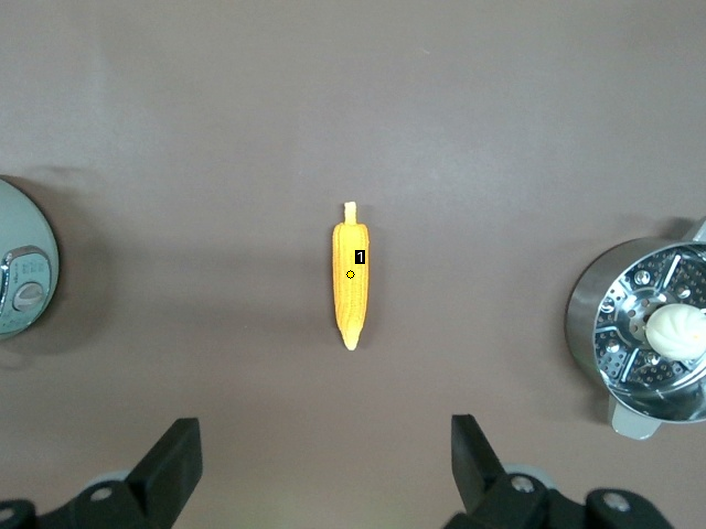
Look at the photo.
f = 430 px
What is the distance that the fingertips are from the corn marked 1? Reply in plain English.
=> 42.3 cm from the fingertips.
